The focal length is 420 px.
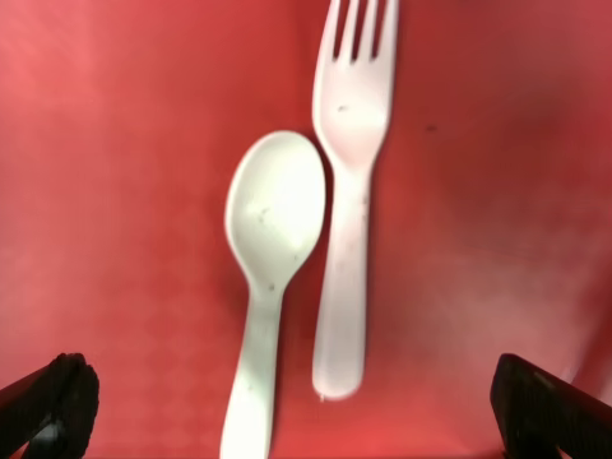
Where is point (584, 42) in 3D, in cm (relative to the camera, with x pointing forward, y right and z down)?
(14.3, 9.6, -6.4)

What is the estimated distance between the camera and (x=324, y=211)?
0.481 ft

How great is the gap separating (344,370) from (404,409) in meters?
0.046

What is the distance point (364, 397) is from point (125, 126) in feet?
0.498

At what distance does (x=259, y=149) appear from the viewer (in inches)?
5.31

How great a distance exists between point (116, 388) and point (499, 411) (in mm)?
144

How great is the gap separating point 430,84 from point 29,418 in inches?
5.54

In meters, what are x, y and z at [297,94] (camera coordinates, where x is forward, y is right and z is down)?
(0.134, -0.003, -0.044)

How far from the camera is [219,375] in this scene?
17.3cm

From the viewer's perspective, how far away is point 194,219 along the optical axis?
0.145m

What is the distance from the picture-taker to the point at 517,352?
19.6 cm

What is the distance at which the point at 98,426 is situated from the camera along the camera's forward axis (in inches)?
6.80

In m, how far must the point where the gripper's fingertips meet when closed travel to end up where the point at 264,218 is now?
0.062

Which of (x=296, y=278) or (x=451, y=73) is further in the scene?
(x=296, y=278)

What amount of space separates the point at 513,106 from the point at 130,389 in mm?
184

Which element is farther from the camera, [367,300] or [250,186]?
[367,300]

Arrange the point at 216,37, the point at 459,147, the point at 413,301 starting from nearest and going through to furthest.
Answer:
the point at 216,37 → the point at 459,147 → the point at 413,301

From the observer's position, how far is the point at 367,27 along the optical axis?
128 mm

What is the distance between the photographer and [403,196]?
15.5 cm

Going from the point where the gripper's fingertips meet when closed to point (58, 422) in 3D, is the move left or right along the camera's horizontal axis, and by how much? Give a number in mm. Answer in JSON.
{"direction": "left", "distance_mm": 46}

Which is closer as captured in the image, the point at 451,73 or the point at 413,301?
the point at 451,73

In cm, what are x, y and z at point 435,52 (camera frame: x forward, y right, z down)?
(13.6, 4.2, -5.8)

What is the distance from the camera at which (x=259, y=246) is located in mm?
146

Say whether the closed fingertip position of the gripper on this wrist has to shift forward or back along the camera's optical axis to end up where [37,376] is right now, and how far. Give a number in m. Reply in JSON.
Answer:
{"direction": "back", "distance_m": 0.017}

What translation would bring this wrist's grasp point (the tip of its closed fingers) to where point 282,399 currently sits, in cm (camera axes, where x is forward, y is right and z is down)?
(8.8, -0.7, 4.2)

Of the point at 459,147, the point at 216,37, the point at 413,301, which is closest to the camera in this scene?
the point at 216,37

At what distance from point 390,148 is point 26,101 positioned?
0.117 metres
